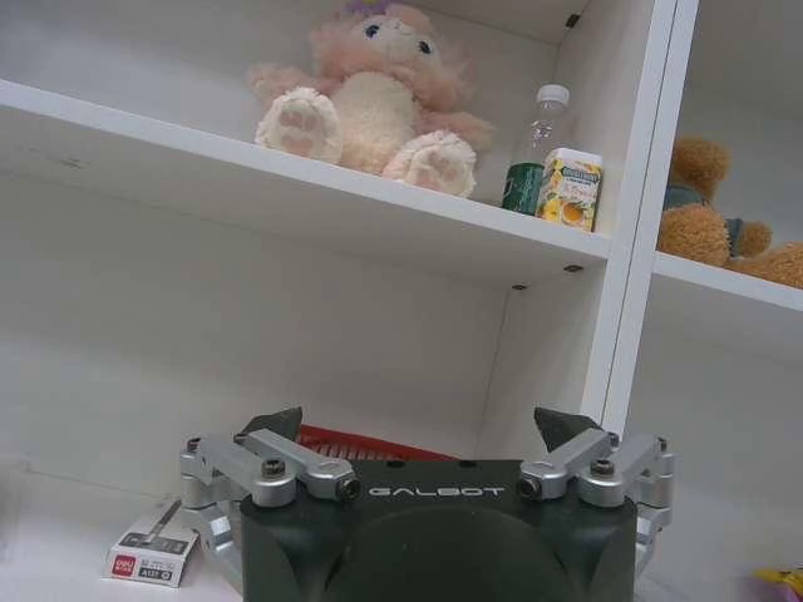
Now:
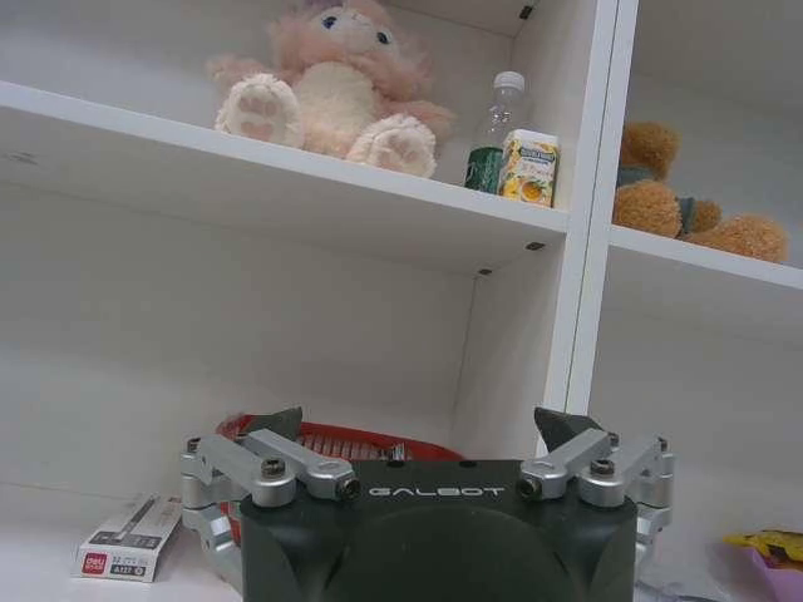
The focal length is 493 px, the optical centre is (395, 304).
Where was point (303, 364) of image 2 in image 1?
[331, 372]
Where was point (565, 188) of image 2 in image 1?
[608, 211]
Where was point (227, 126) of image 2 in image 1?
[267, 139]
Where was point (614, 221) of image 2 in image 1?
[658, 247]
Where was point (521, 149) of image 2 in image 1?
[563, 169]
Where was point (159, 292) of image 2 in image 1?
[194, 295]
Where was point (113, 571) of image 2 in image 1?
[141, 574]
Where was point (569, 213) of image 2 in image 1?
[611, 239]
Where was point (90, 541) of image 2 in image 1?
[121, 542]
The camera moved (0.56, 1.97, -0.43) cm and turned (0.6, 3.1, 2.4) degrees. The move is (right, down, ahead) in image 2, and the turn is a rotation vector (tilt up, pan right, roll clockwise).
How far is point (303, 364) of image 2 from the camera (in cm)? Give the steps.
Same point in image 1: (331, 372)
Lens distortion: small
With the camera's turn undone = (331, 372) rotated by (-0.6, -3.1, -2.4) degrees = (307, 381)
Disparity in y = 381 - 364 = 17 px
Pixels from centre = 381 - 304 = 77 px
Depth = (focal length * move down - pixels from centre * move ahead) / disparity = (493 * 1.97 - 77 * (-0.43)) / 17 = (971.21 - (-33.11)) / 17 = 1004.32 / 17 = 59.1 cm
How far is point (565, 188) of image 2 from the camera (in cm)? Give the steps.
Same point in image 1: (608, 211)
Lens distortion: small
With the camera's turn undone = (608, 211) rotated by (-0.6, -3.1, -2.4) degrees = (573, 210)
Disparity in y = 210 - 188 = 22 px
Pixels from centre = 210 - 304 = -94 px
Depth = (focal length * move down - pixels from centre * move ahead) / disparity = (493 * 1.97 - (-94) * (-0.43)) / 22 = (971.21 - 40.42) / 22 = 930.79 / 22 = 42.3 cm
